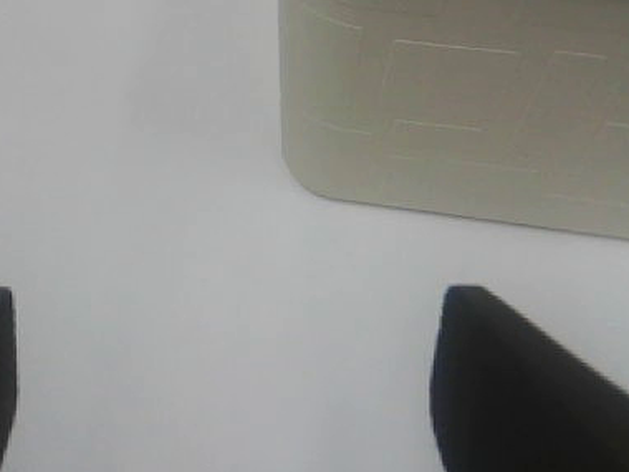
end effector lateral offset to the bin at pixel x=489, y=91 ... 108 millimetres right.
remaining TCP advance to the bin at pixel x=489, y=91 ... 207 millimetres.
